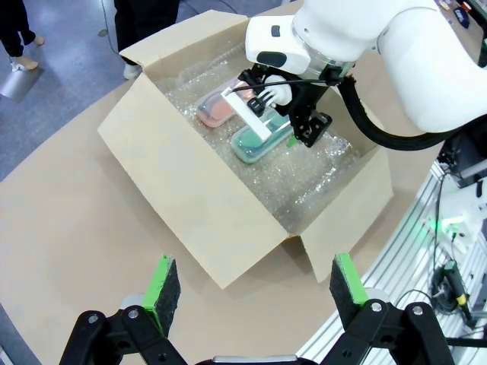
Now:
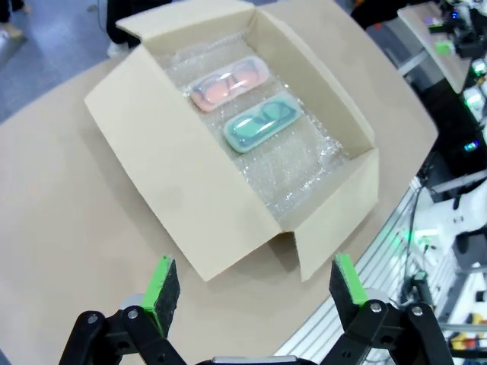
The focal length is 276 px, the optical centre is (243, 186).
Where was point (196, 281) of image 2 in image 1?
[216, 289]
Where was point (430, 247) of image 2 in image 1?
[458, 235]
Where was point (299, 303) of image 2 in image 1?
[318, 303]
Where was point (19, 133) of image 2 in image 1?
[42, 166]
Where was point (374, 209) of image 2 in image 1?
[392, 203]
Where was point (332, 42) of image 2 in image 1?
hidden
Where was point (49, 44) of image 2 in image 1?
[66, 73]
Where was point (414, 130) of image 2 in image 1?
hidden
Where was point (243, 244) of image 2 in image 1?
[254, 251]
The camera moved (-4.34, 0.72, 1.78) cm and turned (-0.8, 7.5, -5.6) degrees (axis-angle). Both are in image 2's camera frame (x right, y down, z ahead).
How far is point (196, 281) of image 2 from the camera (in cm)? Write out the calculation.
In image 1: (216, 289)
Lens distortion: too large to triangulate
Estimated depth ≈ 39.3 cm
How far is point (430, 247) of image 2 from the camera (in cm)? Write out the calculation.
In image 1: (458, 235)
Lens distortion: too large to triangulate
Estimated depth ≈ 75.6 cm
